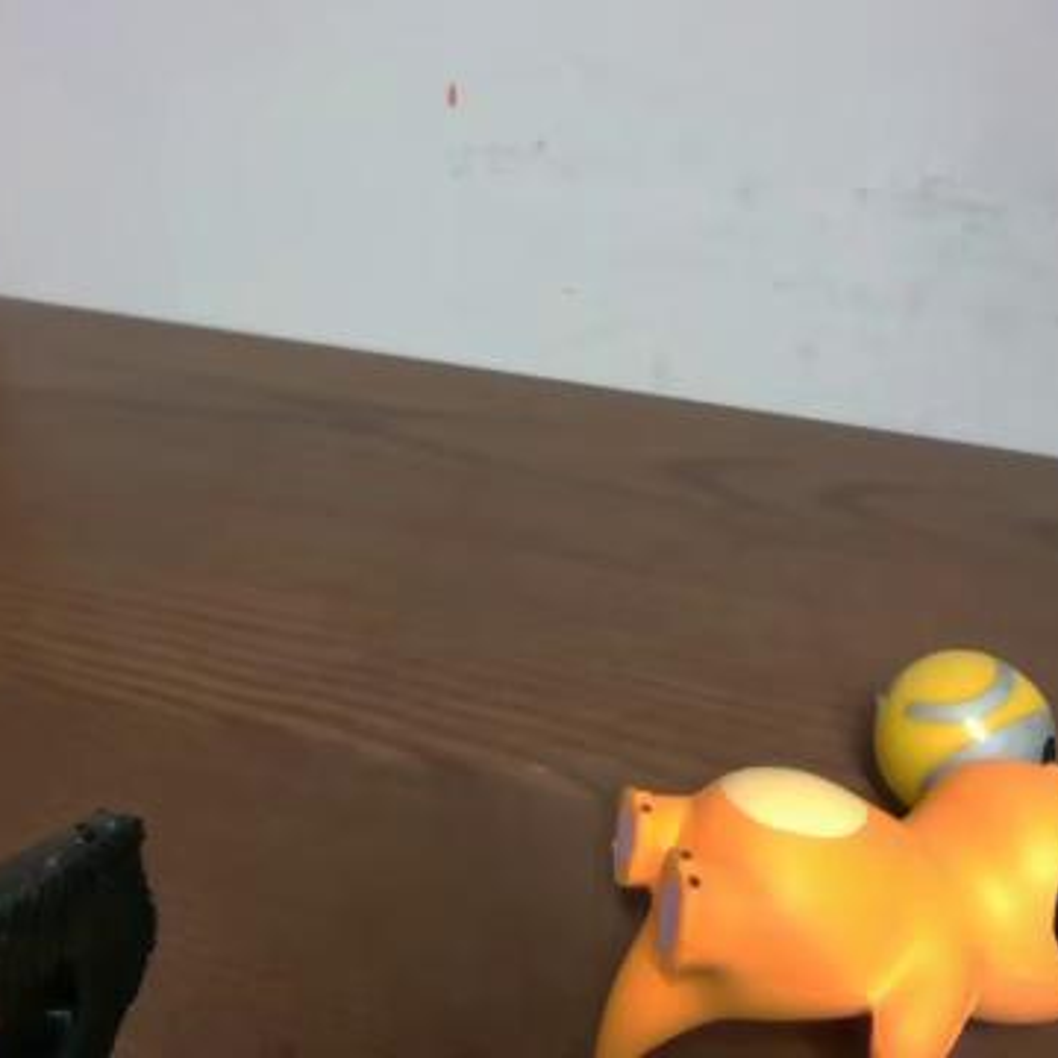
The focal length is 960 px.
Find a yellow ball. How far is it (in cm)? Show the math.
Position in the image: (968, 715)
Edge pixels: (878, 743), (1037, 691)
Size in pixels = √((1037 − 878)² + (743 − 691)²) = 167 px
True size ≈ 5.3 cm
Distance from the camera = focal length × true size / size in pixels = 960 × 5.3 / 167 = 30.5 cm
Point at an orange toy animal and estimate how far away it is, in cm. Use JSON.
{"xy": [836, 912], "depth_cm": 22.0}
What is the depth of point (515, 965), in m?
0.271
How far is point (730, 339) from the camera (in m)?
0.584
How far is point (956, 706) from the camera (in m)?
0.302
